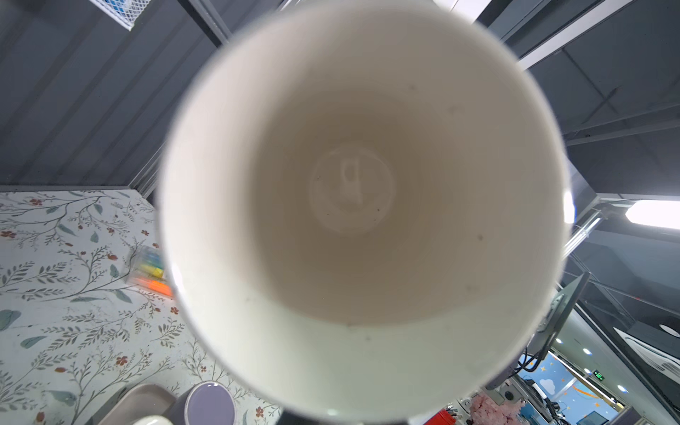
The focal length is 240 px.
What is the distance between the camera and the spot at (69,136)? 0.455 meters
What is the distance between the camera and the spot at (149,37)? 0.442 meters
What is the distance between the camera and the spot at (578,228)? 0.716 meters
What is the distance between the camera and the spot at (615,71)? 2.084 meters
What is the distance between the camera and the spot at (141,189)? 0.676 meters
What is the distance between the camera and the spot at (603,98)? 2.309 meters
